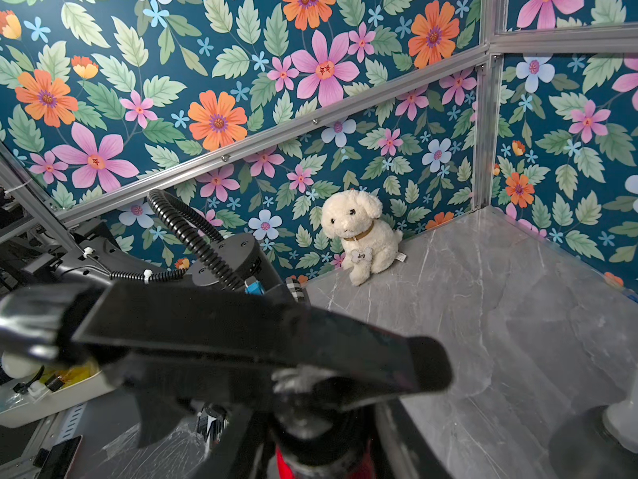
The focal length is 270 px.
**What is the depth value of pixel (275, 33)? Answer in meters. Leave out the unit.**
0.51

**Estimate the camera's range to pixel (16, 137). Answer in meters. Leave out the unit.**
0.48

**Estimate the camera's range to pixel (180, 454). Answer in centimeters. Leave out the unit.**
52

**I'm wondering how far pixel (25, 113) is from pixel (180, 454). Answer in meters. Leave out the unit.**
0.66

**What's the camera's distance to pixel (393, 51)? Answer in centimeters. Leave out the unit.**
57

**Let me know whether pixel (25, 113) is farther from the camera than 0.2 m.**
yes

